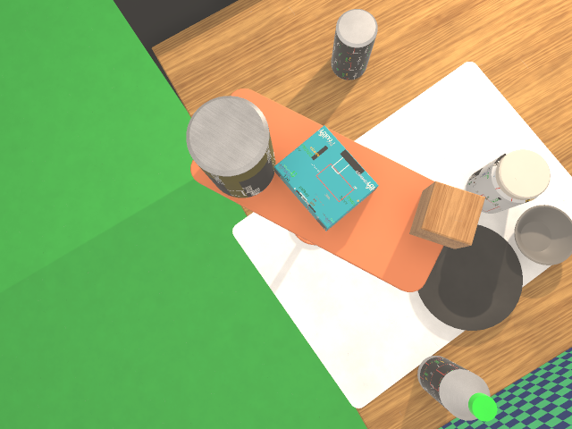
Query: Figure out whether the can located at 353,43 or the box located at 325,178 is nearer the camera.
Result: the box
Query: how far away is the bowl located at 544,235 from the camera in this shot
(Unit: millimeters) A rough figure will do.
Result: 747 mm
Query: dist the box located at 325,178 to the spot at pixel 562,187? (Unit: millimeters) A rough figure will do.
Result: 532 mm
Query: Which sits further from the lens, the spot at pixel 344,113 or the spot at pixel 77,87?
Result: the spot at pixel 77,87
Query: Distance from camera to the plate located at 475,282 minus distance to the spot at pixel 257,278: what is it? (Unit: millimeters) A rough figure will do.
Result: -870 mm
